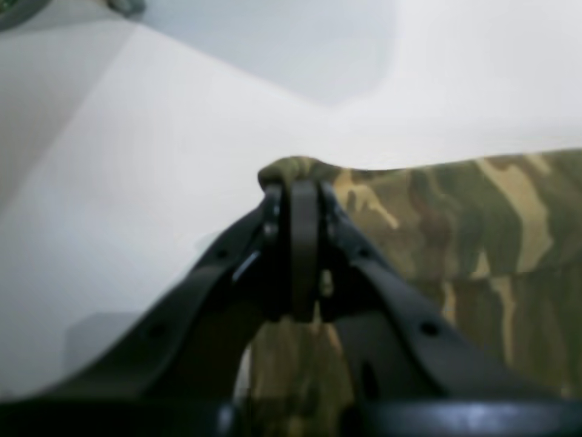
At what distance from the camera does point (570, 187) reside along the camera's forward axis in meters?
0.202

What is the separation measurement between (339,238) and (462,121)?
176 millimetres

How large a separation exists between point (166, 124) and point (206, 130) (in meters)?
0.027

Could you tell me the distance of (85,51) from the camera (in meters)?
0.227

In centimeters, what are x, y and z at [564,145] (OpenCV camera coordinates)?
(18.0, -4.8, 21.3)

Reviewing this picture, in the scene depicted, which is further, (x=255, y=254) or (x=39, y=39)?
(x=39, y=39)

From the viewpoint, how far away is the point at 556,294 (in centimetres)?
19.2

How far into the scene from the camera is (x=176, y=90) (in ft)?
0.730

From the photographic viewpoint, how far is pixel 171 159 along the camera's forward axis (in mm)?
219

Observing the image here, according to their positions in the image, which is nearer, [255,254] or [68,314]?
[255,254]

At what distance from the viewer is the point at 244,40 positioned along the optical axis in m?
0.224

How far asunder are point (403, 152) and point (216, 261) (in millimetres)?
171

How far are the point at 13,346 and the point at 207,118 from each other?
0.192 meters

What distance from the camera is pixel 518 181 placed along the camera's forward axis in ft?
0.674

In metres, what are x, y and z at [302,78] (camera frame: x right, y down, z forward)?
(0.008, -0.094, 0.221)

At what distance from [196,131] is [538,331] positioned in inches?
9.61

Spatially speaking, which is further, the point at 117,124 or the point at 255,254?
the point at 117,124

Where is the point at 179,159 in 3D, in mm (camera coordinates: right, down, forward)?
(-74, -39, 219)

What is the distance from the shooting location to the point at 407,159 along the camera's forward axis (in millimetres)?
216

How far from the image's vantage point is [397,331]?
6.2 centimetres

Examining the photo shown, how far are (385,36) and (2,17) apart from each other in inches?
10.29
